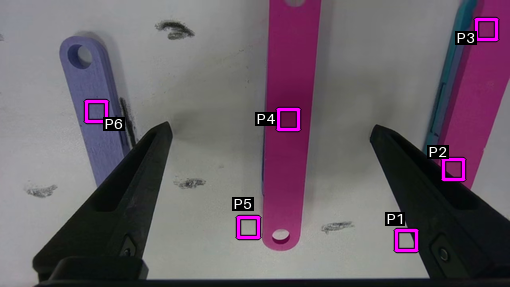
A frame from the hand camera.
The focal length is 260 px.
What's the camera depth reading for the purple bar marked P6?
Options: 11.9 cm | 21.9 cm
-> 11.9 cm
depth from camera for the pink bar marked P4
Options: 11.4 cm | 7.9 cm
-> 11.4 cm
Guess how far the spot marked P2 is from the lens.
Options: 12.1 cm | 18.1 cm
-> 12.1 cm
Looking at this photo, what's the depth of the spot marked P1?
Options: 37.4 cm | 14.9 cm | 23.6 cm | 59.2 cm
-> 14.9 cm
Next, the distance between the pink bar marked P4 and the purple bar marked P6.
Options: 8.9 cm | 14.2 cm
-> 8.9 cm
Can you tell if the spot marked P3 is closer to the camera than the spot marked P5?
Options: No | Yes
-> Yes
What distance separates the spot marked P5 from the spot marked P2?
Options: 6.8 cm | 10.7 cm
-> 10.7 cm
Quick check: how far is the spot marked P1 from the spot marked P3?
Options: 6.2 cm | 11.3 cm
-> 11.3 cm
